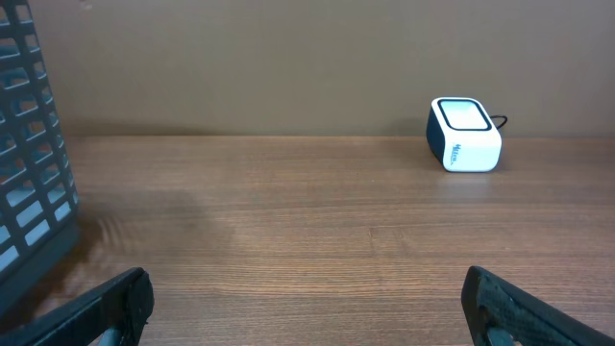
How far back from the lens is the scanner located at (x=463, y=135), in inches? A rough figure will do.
19 in.
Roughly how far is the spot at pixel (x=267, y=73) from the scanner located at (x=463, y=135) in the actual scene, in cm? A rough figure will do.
35 cm.
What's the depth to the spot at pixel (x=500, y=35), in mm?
540 mm.
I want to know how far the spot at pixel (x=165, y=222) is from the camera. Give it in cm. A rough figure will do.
38 cm.
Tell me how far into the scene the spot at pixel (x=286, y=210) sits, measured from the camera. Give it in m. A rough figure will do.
0.41 m.
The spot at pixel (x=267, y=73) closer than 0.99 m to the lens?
Yes.
